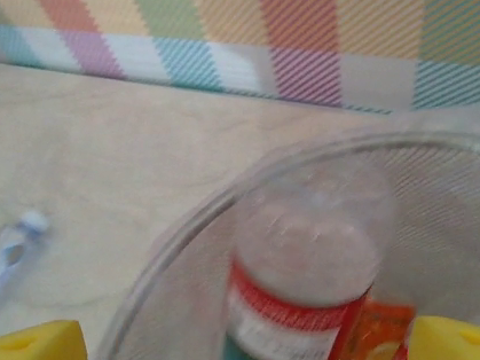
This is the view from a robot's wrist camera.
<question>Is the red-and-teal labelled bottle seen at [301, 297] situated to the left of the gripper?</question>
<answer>no</answer>
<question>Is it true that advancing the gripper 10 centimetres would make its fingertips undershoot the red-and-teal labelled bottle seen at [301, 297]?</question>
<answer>no</answer>
